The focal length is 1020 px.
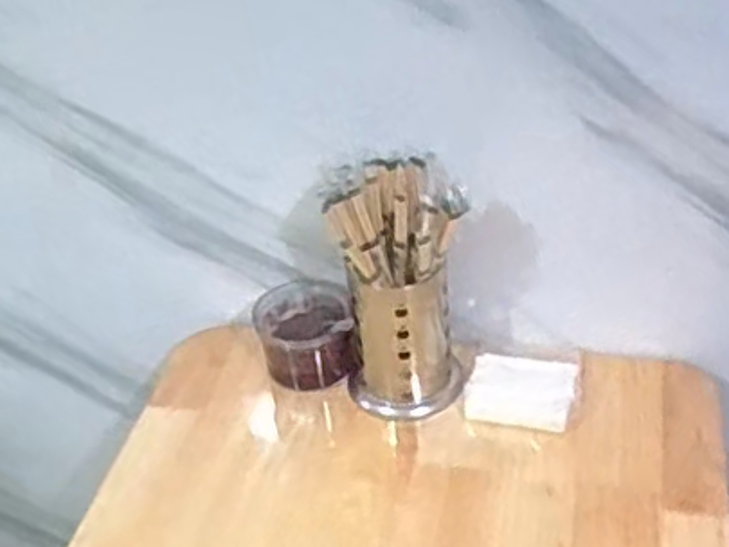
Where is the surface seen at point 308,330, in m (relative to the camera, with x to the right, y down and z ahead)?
(-0.061, 0.062, 1.117)

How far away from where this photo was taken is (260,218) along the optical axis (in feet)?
3.720

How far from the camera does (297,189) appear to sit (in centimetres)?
110.7

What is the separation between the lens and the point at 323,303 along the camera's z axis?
1.138 m

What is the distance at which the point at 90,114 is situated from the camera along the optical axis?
1.111 meters

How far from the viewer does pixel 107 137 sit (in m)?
1.126

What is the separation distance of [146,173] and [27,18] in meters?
0.200

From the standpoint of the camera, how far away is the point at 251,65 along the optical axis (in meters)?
1.059

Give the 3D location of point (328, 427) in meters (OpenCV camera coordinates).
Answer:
(-0.041, 0.175, 1.163)

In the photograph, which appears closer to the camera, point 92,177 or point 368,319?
point 368,319

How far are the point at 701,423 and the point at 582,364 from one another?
0.434 ft

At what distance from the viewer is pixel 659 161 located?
0.976 meters

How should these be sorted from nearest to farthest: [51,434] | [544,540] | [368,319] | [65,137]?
[544,540] < [368,319] < [65,137] < [51,434]

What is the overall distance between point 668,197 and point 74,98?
629 millimetres

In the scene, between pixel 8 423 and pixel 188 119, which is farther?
pixel 8 423

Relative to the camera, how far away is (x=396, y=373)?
1041 millimetres

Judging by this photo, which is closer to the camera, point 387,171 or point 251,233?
point 387,171

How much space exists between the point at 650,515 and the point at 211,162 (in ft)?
1.903

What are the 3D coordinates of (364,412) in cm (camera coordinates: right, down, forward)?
(0.0, 15.3, 112.2)

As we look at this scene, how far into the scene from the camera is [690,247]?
1053 mm

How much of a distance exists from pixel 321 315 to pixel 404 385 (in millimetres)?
139

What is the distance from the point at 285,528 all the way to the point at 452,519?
0.511ft

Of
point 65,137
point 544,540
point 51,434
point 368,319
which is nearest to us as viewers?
point 544,540
